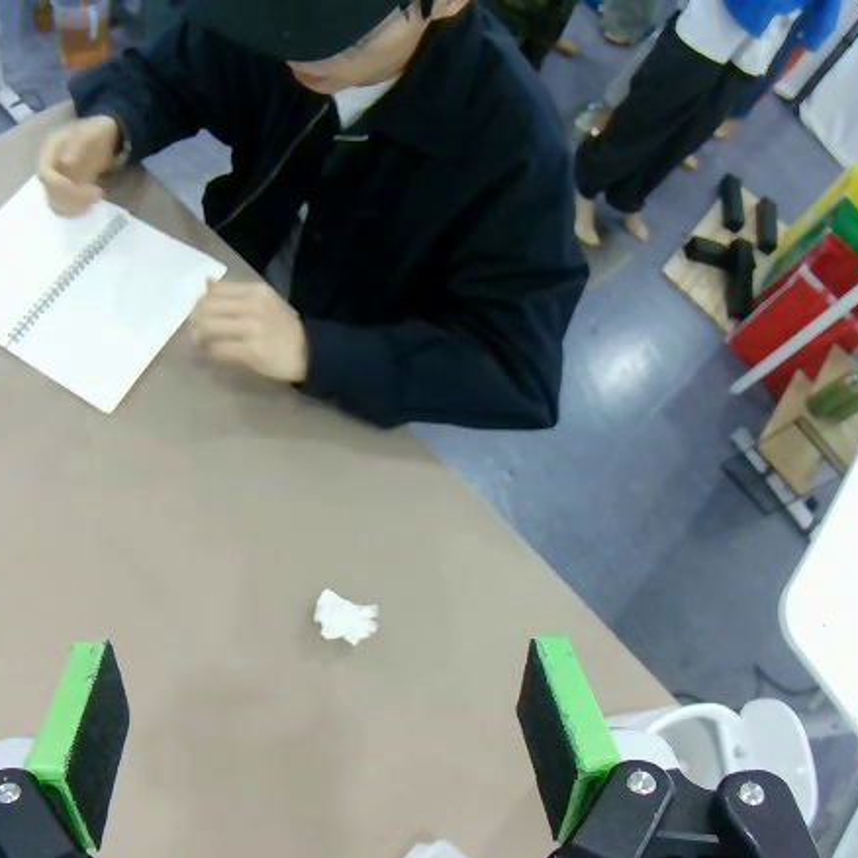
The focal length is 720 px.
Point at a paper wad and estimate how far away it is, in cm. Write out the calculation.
Position in the image: (345, 618)
Opposite edges: (313, 609), (375, 630)
Apparent size = √((375 − 313)² + (630 − 609)²) = 65 px
Physical size ≈ 5.8 cm
Distance = focal length × physical size ÷ apparent size = 720 × 5.8 ÷ 65 = 64.2 cm
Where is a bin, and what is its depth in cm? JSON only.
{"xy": [737, 735], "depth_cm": 53.5}
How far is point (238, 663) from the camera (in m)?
0.607
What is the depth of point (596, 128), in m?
2.165
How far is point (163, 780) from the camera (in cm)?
55.8
